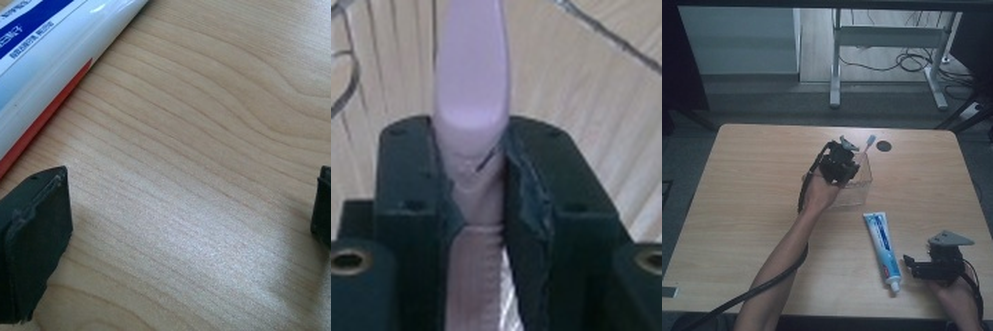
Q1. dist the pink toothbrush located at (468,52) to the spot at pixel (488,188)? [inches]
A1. 0.8in

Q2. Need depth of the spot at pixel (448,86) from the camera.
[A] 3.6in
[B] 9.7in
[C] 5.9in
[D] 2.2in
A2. A

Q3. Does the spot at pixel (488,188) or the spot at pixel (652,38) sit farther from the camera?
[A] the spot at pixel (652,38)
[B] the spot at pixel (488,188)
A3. A

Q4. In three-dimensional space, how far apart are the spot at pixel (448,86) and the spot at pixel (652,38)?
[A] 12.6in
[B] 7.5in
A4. B

